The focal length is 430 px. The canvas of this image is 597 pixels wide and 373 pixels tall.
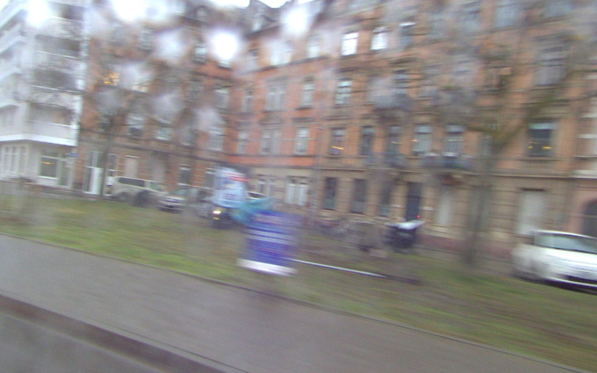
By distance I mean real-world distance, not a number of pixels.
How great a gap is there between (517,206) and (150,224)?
19.1 metres

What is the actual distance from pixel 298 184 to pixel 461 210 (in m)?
12.6

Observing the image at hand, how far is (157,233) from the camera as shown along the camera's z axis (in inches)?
490

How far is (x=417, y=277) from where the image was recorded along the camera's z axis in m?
10.0

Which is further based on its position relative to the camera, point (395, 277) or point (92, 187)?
point (92, 187)

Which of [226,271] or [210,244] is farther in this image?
[210,244]

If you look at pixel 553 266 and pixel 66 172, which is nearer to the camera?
pixel 553 266

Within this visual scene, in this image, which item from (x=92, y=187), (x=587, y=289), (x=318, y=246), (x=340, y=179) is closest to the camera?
(x=587, y=289)

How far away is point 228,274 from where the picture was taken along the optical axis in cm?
746

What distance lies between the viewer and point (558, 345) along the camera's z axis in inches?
231

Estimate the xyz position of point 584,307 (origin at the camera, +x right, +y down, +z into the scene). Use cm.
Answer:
(545, 225, 883)

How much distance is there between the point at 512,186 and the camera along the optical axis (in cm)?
2451

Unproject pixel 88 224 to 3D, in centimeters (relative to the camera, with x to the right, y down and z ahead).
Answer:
(-640, 112, 1261)

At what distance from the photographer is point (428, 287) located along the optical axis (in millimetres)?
8967

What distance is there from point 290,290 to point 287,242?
109cm

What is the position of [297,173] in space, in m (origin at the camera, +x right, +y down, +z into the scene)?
(-0.15, -0.97, 34.47)

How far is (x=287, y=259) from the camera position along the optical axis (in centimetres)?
610

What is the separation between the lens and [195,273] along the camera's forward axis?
7247mm

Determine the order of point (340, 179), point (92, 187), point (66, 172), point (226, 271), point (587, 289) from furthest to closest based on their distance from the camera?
point (66, 172), point (92, 187), point (340, 179), point (587, 289), point (226, 271)

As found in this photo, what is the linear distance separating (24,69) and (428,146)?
895 inches

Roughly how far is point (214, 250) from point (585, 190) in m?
19.8

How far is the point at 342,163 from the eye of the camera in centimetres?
3168

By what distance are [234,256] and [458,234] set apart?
1914cm
